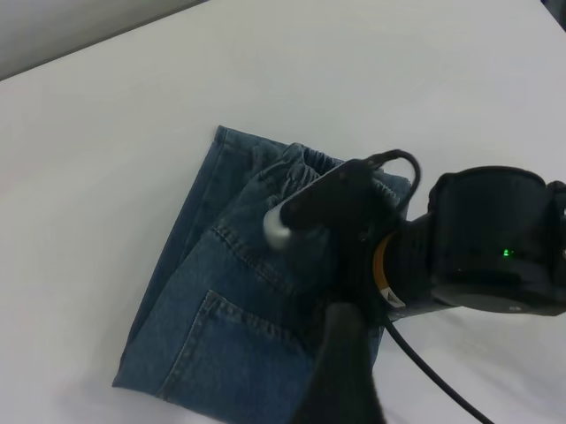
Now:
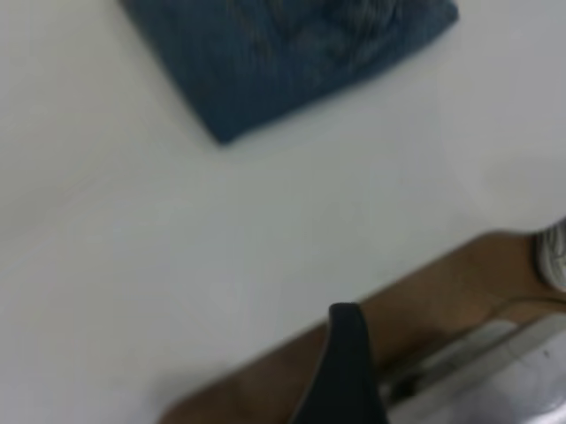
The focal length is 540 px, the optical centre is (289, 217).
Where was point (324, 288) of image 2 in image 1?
out of view
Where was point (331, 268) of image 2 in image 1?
out of view
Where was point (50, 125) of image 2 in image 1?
out of view
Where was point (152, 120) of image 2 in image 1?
out of view
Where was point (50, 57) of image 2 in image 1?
[42, 383]
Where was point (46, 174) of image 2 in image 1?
out of view
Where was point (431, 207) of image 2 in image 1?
out of view
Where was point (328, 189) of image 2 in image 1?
out of view
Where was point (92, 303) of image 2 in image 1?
out of view
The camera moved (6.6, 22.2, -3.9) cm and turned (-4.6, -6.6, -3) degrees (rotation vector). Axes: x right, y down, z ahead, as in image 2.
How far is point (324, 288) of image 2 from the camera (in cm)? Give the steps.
In image 1: out of view, so can't triangulate
Estimated depth ~ 45.7 cm
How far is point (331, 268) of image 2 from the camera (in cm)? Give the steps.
In image 1: out of view, so can't triangulate
Estimated depth ~ 46.3 cm
